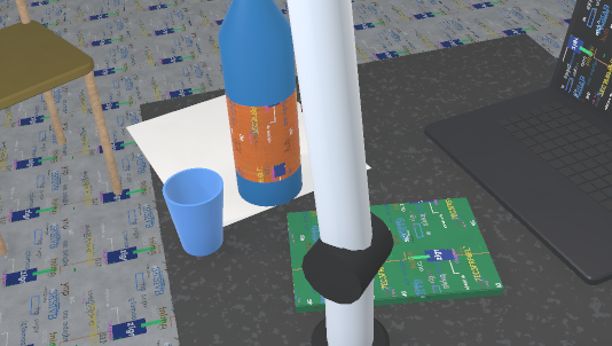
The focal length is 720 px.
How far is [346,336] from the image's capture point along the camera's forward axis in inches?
27.33

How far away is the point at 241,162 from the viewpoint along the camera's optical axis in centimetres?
92.2

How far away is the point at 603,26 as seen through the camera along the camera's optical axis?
1019 mm

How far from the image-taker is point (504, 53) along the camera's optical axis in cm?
124.4

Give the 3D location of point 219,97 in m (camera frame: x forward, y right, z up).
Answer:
(1.174, -0.141, 0.123)

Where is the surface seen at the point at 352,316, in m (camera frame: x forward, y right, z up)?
(0.677, 0.043, -0.133)

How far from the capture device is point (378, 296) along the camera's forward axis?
806 millimetres

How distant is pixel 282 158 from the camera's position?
2.988ft

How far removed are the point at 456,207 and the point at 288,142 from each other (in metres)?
0.226

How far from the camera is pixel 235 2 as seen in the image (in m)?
0.809

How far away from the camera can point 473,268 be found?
832 mm

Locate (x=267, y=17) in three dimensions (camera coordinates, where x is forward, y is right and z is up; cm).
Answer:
(80.8, -4.3, 17.5)

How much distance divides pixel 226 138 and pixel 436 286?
1.365 feet

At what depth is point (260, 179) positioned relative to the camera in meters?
0.924

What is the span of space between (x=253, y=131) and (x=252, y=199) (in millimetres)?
113
